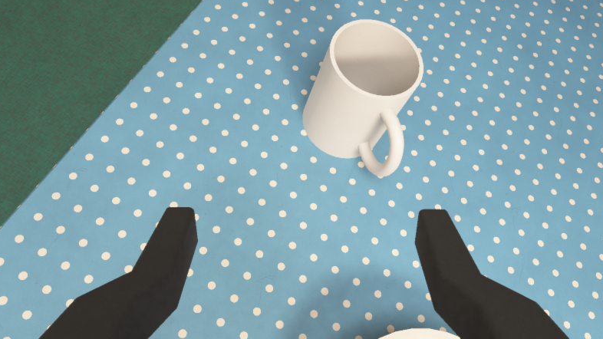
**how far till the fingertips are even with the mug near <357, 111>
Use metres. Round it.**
0.22 metres

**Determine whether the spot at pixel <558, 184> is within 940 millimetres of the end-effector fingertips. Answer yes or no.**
Yes

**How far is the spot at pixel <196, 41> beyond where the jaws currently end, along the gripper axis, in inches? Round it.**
13 inches

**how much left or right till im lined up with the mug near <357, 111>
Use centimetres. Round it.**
Right 4 centimetres

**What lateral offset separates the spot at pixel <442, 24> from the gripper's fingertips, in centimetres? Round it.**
Right 14 centimetres

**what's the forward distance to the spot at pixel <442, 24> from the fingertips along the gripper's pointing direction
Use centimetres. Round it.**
41 centimetres

